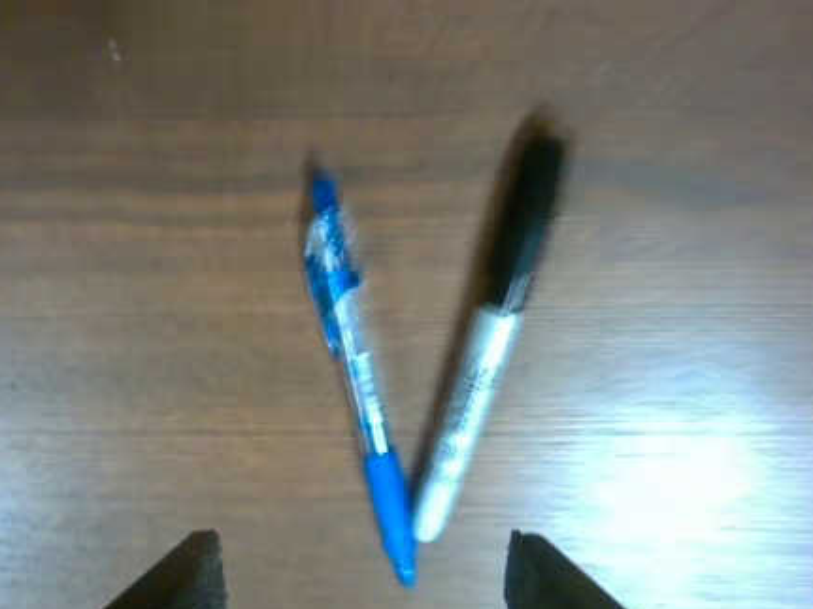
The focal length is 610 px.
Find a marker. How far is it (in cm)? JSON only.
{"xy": [527, 210], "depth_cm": 17.1}
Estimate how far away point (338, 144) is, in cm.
17.6
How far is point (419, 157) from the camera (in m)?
0.17
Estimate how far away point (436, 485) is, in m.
0.20
